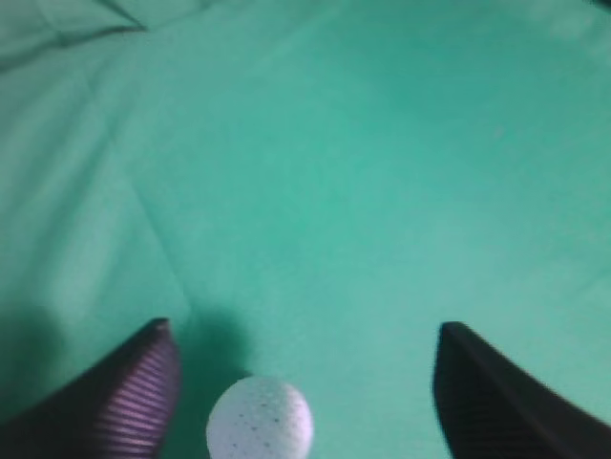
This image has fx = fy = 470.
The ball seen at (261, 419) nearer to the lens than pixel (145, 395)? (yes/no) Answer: no
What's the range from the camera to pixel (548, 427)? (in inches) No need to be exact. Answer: 3
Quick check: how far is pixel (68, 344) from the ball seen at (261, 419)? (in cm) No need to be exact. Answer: 13
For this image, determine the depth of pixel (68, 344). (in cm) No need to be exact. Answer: 25
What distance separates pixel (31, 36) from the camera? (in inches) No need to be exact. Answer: 16
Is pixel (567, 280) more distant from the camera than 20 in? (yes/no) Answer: no
